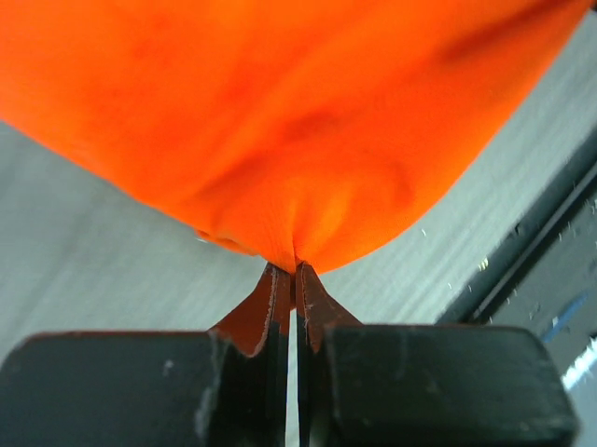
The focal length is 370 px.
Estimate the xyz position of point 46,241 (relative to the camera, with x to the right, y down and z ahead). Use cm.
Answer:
(-13.2, 0.8, 18.9)

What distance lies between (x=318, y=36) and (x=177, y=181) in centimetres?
10.0

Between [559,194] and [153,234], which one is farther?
[559,194]

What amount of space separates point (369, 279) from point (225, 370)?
0.704ft

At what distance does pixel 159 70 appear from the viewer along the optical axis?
0.17m

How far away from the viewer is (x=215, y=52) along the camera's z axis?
17.4cm

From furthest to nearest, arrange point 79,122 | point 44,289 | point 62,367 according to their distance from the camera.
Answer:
point 44,289
point 79,122
point 62,367

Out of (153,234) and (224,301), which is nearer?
(153,234)

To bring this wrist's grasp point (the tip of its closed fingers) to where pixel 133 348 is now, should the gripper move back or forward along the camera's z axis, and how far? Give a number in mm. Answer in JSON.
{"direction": "back", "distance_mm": 117}

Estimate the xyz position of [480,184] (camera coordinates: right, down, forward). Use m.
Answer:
(0.122, -0.027, 0.245)

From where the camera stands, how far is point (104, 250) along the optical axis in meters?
0.20

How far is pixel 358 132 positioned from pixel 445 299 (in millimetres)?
150

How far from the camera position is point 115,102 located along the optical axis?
6.85 inches

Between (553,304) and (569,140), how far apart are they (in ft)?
0.43

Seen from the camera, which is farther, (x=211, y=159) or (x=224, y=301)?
(x=224, y=301)

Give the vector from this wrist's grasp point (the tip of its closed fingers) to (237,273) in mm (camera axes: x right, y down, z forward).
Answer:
(-34, 10, 71)

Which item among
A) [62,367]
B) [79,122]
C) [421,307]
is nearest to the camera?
[62,367]

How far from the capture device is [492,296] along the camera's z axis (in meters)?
0.28

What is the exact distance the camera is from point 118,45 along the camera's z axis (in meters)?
0.17

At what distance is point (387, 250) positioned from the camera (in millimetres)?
241

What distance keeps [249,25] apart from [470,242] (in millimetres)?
198

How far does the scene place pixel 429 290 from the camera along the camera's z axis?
259 mm

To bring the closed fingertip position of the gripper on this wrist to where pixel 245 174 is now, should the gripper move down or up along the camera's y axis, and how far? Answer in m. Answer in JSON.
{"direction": "up", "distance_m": 0.044}

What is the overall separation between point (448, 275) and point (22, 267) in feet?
0.85

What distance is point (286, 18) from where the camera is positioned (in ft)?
0.57

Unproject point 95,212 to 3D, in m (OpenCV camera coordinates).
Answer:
(-0.107, -0.007, 0.191)

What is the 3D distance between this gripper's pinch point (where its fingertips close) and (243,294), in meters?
0.09
